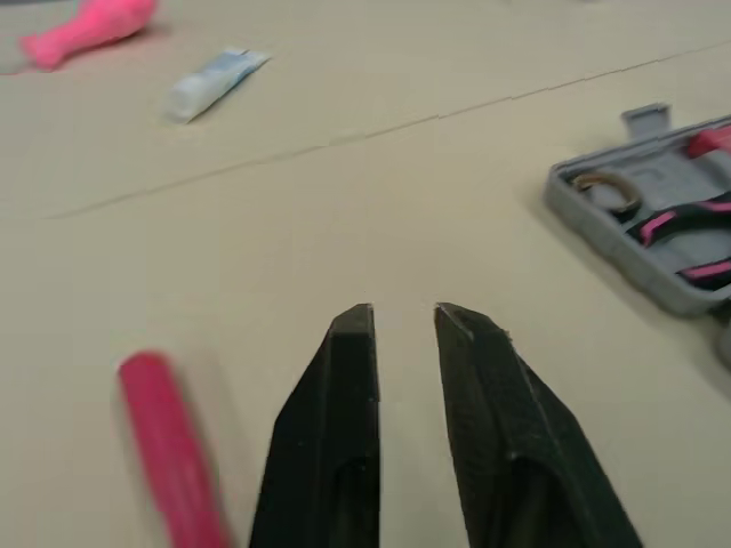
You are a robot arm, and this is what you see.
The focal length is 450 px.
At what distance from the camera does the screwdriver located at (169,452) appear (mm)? ~160 mm
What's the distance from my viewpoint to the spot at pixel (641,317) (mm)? ~229 mm
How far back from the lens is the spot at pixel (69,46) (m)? ~0.377 m
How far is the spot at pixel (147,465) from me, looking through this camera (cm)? ~15.7 cm
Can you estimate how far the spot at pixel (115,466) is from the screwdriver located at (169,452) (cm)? ~3.4 cm
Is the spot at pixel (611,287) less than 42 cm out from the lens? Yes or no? yes
